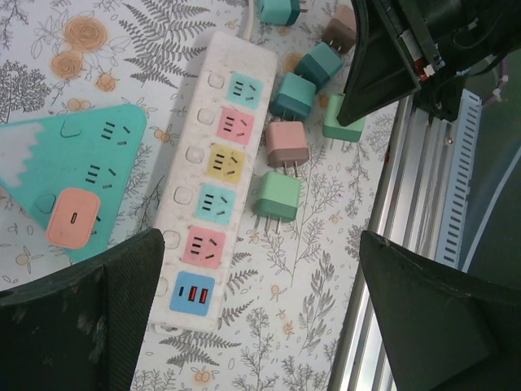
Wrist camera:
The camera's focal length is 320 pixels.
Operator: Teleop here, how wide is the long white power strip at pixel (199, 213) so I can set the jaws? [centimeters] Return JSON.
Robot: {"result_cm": 7.6}
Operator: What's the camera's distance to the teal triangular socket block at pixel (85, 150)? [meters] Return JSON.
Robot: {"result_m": 0.274}
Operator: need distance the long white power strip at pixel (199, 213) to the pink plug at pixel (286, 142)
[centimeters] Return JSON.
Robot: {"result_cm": 12.1}
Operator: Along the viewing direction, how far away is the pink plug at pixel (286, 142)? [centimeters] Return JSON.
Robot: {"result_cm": 34.2}
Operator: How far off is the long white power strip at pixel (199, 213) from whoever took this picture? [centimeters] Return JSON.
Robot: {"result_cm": 29.9}
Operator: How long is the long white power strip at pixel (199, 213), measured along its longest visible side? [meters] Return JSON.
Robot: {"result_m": 0.296}
